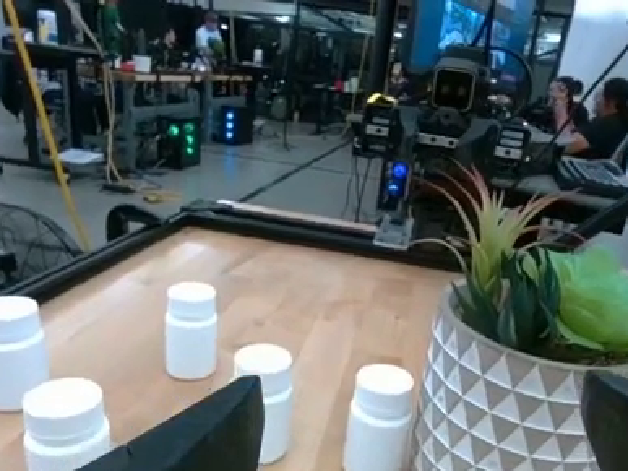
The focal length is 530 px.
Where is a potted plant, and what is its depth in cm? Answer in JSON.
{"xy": [549, 317], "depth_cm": 26.2}
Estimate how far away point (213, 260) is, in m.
0.664
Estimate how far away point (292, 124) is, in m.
4.888
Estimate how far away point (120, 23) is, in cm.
382.1
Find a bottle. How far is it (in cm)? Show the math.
Location: (12, 351)
Edge pixels: (1, 296), (20, 408)
Span in the image = √((20 - 1)² + (408 - 296)²) = 114 px
Real span ≈ 7.7 cm
Distance from the camera = focal length × real span / span in the image = 530 × 7.7 / 114 = 35.8 cm
